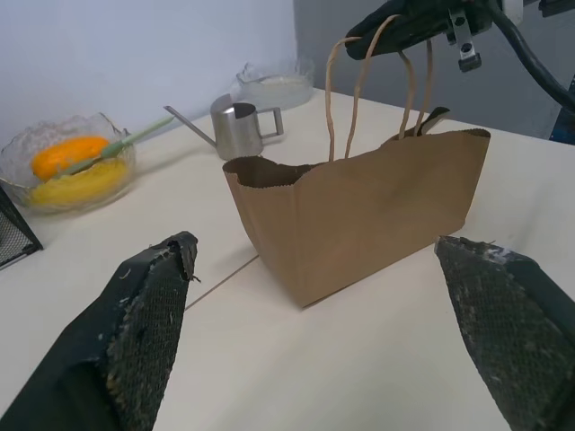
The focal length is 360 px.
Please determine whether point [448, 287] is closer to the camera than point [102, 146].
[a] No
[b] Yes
b
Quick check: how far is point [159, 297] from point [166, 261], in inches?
0.4 inches
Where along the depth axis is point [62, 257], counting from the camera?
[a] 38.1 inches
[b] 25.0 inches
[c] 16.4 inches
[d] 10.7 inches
c
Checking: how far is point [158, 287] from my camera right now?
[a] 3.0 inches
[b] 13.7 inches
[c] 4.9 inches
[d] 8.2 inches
a
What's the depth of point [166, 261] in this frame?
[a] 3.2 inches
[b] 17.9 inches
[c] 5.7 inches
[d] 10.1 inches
a
